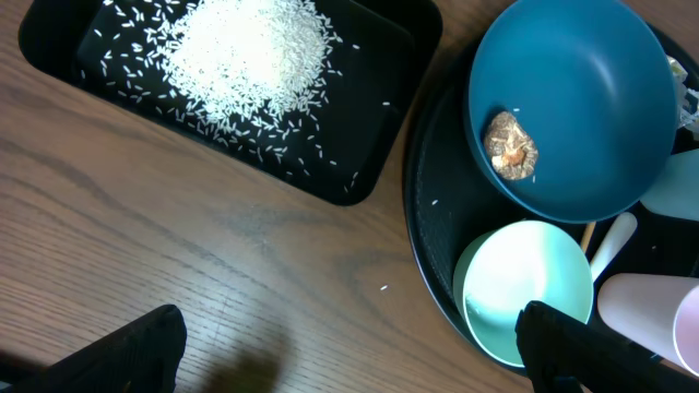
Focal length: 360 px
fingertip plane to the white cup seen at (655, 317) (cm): 14
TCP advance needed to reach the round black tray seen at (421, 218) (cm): 21
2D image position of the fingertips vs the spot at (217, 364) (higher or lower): higher
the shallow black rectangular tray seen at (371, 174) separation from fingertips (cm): 22
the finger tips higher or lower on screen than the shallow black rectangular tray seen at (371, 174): lower
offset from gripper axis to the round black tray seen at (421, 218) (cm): 6 right / 9 down
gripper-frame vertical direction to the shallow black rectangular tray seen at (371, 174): down
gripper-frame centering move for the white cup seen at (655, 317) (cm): 25 right / 14 down
